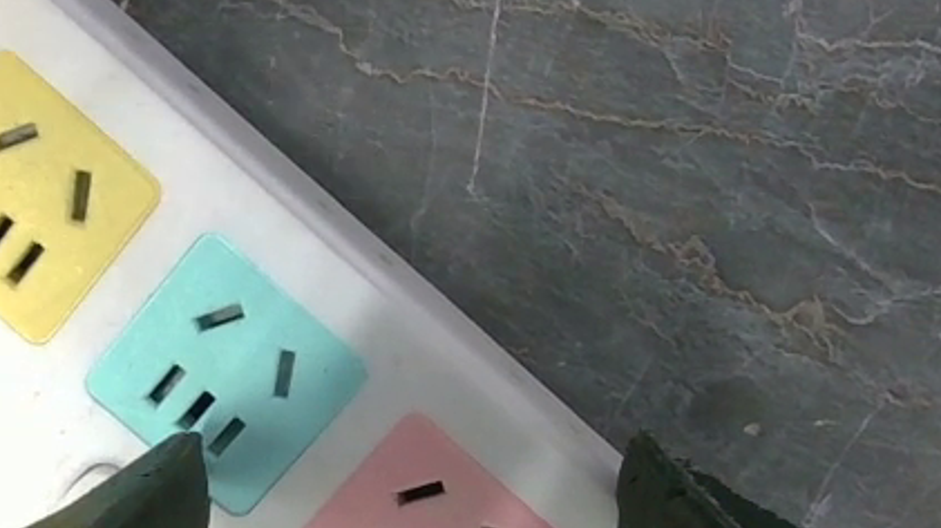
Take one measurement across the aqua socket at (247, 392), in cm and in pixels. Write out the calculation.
Real size ~ 3.4 cm
Edge pixels: (143, 305), (309, 445)
Size in pixels = sqrt((309 - 143)**2 + (445 - 305)**2) = 217 px
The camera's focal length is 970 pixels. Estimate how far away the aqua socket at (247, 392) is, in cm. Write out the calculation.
Distance from the camera = focal length * real size / size in pixels = 970 * 3.4 / 217 = 15.2 cm
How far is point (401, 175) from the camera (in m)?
0.174
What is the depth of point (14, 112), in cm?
14.7
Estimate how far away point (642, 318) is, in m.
0.175
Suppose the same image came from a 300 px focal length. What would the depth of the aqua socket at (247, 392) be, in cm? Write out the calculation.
Distance from the camera = focal length * real size / size in pixels = 300 * 3.4 / 217 = 4.7 cm
